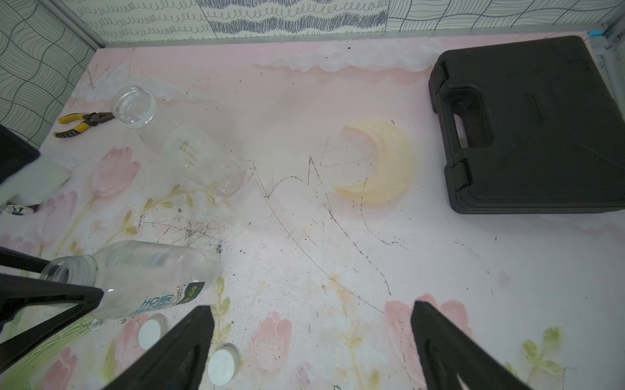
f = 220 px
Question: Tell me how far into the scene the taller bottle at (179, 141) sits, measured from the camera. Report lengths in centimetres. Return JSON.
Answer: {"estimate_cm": 26.1}

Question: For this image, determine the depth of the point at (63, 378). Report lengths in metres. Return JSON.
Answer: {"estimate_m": 0.338}

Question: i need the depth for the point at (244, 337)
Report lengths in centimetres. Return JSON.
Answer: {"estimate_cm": 31.4}

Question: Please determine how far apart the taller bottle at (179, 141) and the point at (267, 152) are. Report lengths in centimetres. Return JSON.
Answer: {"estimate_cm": 16.8}

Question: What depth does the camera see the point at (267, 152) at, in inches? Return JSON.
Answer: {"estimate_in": 16.1}

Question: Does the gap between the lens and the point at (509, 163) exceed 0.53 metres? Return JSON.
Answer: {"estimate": false}

